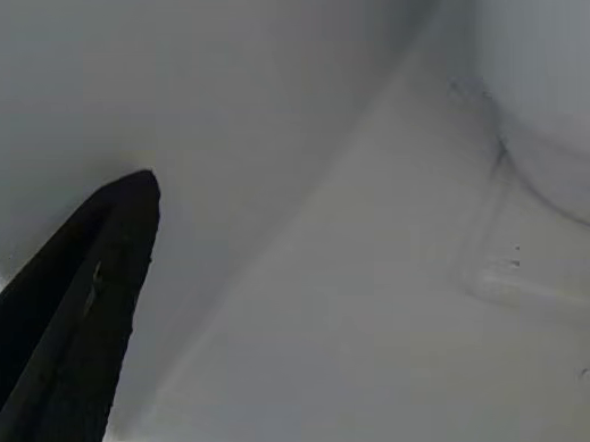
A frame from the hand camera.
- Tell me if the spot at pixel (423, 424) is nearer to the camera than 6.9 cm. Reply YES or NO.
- NO
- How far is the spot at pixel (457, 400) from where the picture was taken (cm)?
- 15.0 cm
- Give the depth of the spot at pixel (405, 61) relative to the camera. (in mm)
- 220 mm
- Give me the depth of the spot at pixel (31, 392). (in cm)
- 7.8 cm
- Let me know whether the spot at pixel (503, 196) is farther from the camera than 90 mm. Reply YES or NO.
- YES
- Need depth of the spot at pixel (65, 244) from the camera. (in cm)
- 10.2 cm
